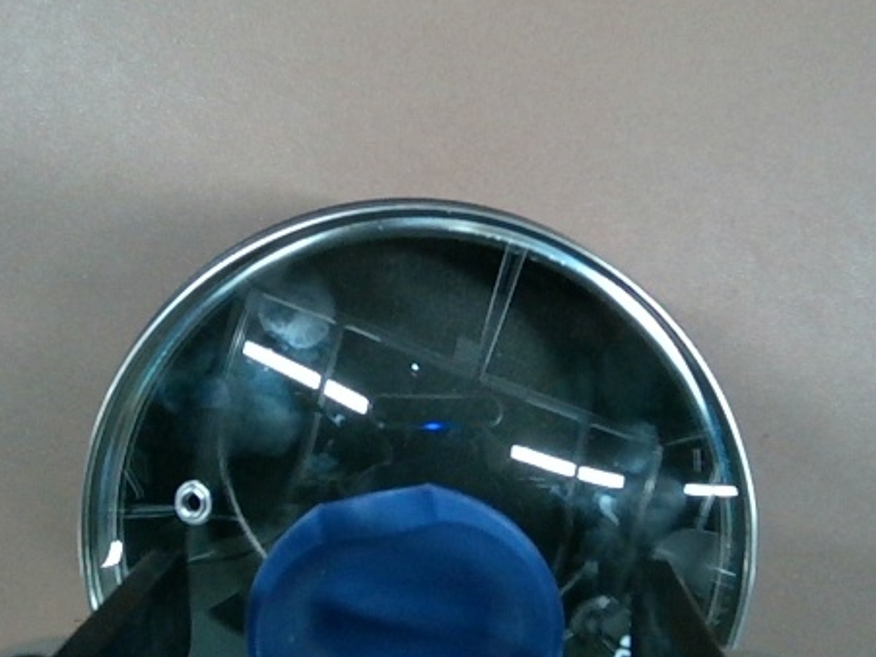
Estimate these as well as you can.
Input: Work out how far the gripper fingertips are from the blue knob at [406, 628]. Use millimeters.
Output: 20mm
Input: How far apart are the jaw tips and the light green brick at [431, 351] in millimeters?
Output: Not visible
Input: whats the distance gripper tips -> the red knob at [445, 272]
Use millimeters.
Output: No red knob visible
